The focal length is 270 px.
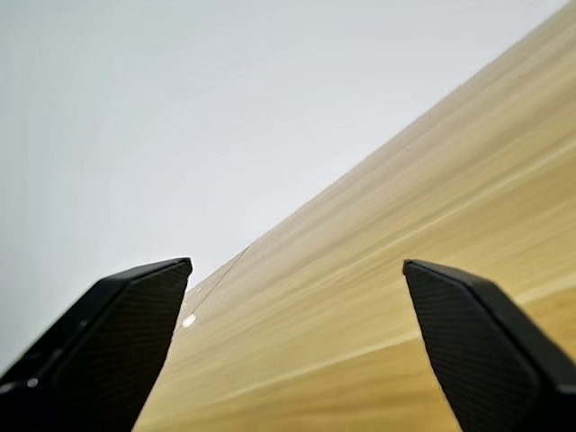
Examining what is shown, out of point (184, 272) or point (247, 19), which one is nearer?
point (184, 272)

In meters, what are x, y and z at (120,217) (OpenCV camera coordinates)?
(-0.421, -0.037, 0.674)

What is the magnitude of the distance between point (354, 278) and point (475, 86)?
38.8cm

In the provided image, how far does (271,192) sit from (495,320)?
0.558 meters

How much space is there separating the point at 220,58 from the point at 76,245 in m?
0.594

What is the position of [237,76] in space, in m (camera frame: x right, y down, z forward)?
(-0.099, -0.285, 0.500)

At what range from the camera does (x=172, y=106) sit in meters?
0.534

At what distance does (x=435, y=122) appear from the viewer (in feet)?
1.444

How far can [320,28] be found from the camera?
457 millimetres

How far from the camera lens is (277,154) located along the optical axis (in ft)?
1.825

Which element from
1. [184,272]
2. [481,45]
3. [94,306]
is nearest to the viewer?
[94,306]

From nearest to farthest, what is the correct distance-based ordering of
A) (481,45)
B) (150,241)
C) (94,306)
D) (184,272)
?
(94,306) < (184,272) < (481,45) < (150,241)

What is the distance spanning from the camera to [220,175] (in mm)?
595

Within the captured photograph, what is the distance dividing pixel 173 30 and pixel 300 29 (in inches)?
8.93

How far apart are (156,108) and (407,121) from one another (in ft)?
1.586

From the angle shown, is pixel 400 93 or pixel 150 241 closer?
pixel 400 93

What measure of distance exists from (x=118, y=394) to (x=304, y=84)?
0.532 metres

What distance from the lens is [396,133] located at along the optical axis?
1.697ft

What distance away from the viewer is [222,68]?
0.498m

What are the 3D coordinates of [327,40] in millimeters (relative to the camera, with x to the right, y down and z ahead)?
(61, -325, 463)

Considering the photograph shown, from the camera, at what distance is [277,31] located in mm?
465

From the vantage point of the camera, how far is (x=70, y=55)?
1.710 ft

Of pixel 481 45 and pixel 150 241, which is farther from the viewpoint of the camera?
pixel 150 241
